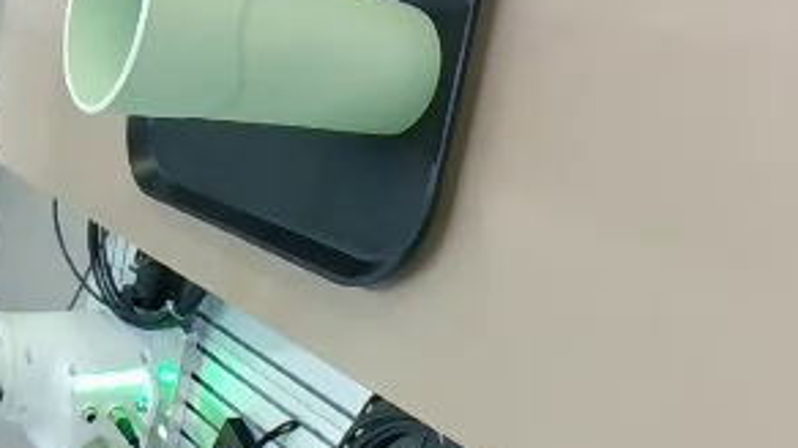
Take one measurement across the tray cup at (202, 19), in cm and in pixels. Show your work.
Physical size ≈ 17.2 cm
Edge pixels: (67, 7), (438, 40)
Size in pixels = √((438 - 67)² + (40 - 7)²) = 372 px
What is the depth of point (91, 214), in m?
0.79
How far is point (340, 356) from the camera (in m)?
0.52
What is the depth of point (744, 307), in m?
0.33
